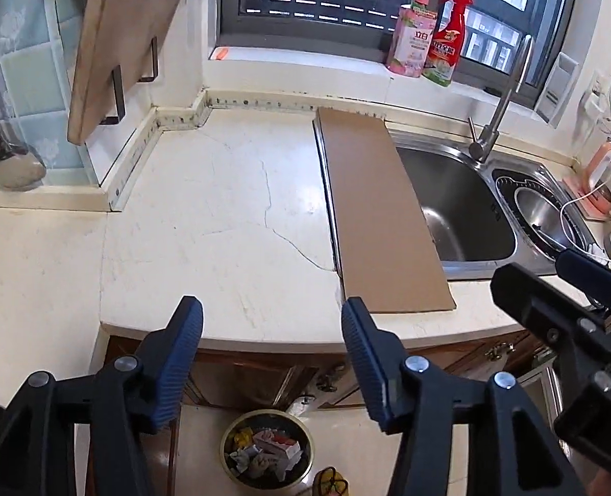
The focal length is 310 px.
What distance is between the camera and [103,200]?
439 mm

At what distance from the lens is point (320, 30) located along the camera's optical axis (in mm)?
700

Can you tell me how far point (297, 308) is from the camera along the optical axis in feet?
1.408

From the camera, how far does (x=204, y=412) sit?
3.371ft

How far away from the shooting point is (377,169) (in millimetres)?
657

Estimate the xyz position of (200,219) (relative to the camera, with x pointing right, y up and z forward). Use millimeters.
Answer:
(-174, 46, 503)

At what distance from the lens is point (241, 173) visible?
0.593m

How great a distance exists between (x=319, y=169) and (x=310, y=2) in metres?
0.471

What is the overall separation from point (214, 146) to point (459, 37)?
700mm

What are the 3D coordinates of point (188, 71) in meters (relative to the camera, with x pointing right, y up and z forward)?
(-0.233, 0.359, 0.541)

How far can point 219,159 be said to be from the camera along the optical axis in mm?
615

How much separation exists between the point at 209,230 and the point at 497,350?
2.194ft

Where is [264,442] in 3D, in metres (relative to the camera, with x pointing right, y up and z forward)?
(-0.115, -0.625, 0.872)

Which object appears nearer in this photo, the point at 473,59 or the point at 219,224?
the point at 219,224

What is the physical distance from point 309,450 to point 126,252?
2.546ft

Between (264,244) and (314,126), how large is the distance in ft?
1.328

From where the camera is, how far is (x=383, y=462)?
95.7 centimetres

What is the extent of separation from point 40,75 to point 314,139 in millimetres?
582

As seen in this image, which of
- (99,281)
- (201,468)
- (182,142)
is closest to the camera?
(99,281)

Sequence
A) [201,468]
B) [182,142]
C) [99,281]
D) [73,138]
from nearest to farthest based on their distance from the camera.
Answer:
1. [73,138]
2. [99,281]
3. [182,142]
4. [201,468]

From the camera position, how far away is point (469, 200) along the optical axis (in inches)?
30.78

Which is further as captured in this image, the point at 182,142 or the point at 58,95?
the point at 182,142

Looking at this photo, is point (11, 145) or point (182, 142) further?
point (182, 142)
